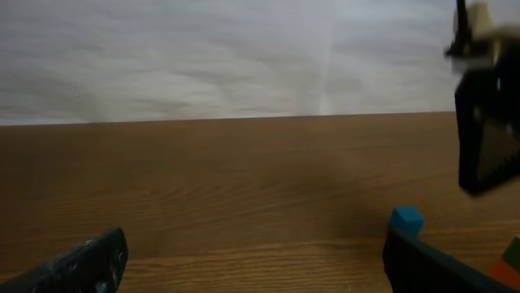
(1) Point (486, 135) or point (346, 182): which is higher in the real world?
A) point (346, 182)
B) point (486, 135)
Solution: B) point (486, 135)
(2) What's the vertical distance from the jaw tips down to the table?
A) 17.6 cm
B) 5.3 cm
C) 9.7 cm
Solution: A) 17.6 cm
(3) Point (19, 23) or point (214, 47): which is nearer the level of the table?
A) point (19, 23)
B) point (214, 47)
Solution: B) point (214, 47)
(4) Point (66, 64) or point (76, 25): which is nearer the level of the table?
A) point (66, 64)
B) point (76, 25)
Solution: A) point (66, 64)
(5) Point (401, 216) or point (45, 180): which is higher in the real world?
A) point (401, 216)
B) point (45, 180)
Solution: A) point (401, 216)
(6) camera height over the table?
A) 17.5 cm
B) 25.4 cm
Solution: B) 25.4 cm
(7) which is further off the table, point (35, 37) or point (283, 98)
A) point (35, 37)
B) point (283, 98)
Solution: A) point (35, 37)
